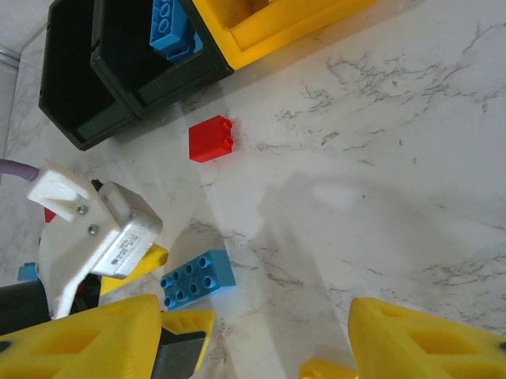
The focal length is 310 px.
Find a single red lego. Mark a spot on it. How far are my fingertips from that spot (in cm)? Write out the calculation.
Where the fingertips would meet: pixel (254, 312), depth ≈ 9.3 cm
Single red lego: pixel (210, 139), depth ≈ 27.3 cm
Forward = object depth - fingertip depth = 27.3 - 9.3 = 18.0 cm
Right of the fingertips ≈ -3.7 cm
Down from the fingertips ≈ -8.2 cm
Distance = √(forward² + right² + down²) = √(18.0² + (-3.7)² + (-8.2)²) = 20.1 cm
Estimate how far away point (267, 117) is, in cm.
26.1
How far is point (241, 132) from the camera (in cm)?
27.4
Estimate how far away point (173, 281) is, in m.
0.26
